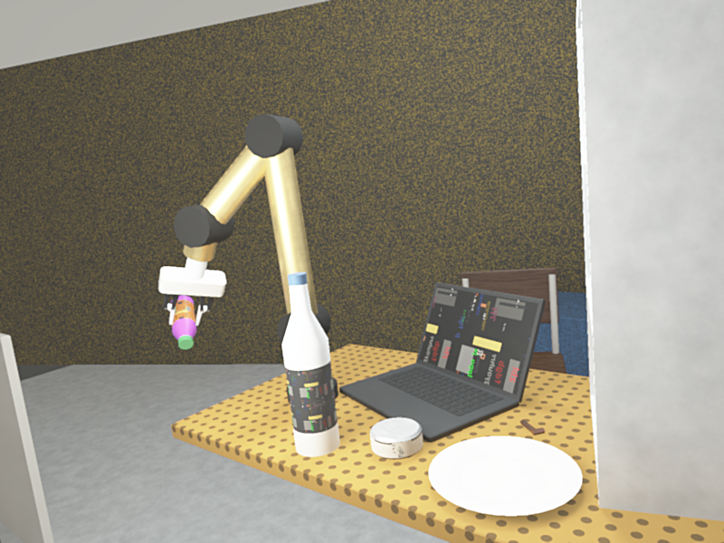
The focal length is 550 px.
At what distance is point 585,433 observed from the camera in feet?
2.926

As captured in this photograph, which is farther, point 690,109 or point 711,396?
point 711,396

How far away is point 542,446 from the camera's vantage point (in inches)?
33.03

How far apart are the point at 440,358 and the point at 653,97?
742 millimetres

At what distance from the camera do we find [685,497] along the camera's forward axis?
0.661m

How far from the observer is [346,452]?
0.911m

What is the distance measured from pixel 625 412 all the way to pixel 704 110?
13.93 inches

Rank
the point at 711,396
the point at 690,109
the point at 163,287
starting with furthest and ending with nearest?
the point at 163,287, the point at 711,396, the point at 690,109

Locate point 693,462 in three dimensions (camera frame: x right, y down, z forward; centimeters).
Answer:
(39.2, 22.5, 65.1)

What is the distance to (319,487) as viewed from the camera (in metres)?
0.848

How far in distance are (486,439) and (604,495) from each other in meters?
0.214

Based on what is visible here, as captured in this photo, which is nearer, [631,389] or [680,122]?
[680,122]

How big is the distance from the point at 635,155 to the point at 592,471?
1.472ft

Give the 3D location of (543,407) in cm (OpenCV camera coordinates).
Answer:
(33.1, 24.8, 100.3)

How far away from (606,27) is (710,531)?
584 mm

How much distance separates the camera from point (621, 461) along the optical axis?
2.231ft

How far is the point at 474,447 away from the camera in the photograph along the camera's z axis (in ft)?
2.827

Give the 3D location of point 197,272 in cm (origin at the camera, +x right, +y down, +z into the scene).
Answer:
(-34.0, 0.3, 113.9)

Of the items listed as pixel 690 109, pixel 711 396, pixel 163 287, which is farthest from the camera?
pixel 163 287

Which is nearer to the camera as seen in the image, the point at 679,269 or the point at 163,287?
the point at 679,269

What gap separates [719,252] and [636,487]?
0.989ft

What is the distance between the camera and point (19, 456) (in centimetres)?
206.9

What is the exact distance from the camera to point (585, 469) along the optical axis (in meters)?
0.790
